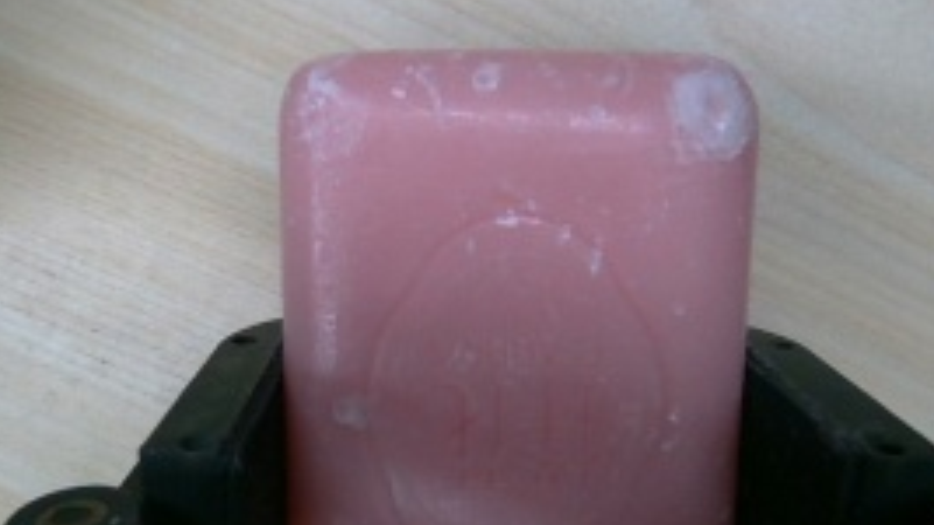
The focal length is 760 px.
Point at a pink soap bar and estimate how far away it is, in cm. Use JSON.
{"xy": [515, 183], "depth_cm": 7.5}
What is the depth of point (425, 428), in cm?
7.9
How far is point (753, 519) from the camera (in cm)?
8.3
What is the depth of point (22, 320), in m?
0.153
